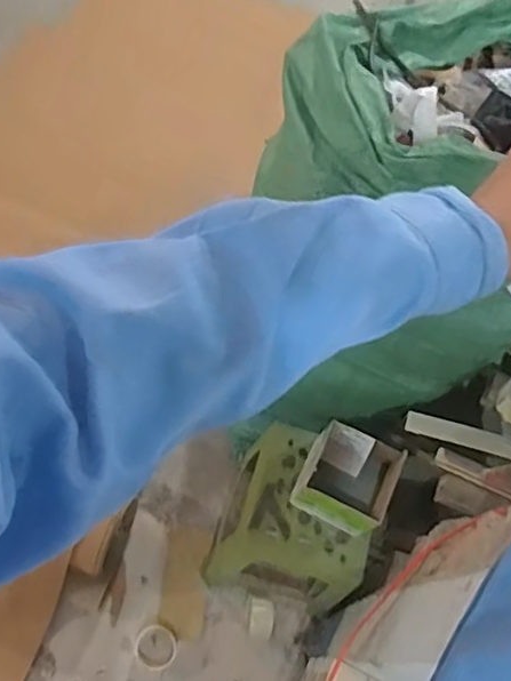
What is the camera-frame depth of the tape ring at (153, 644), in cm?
141.0
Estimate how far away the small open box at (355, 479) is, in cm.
120.4
